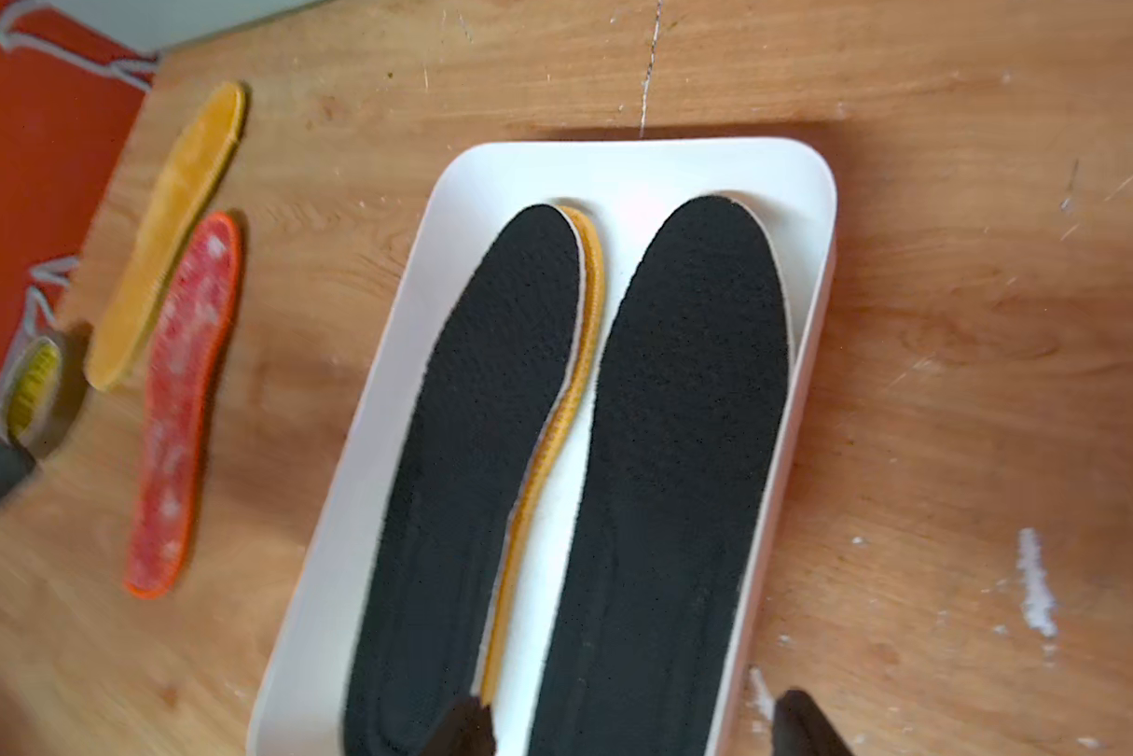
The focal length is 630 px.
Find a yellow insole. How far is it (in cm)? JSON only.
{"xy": [197, 160], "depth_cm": 48.8}
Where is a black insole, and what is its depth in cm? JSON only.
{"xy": [694, 373], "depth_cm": 23.1}
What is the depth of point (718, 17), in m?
0.303
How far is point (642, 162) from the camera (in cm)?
26.0
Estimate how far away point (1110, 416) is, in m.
0.189
